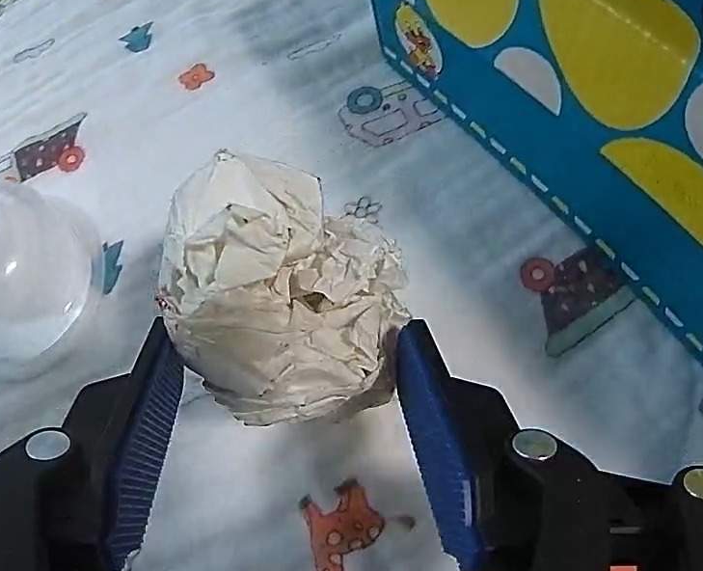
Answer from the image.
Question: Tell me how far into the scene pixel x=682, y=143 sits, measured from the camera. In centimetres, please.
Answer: 9.5 centimetres.

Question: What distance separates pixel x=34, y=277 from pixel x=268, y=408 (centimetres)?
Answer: 10.2 centimetres.

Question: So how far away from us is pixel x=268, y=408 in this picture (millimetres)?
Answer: 119 millimetres.

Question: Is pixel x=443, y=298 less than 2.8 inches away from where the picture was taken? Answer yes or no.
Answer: No.

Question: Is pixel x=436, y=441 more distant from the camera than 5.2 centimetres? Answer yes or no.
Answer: Yes.

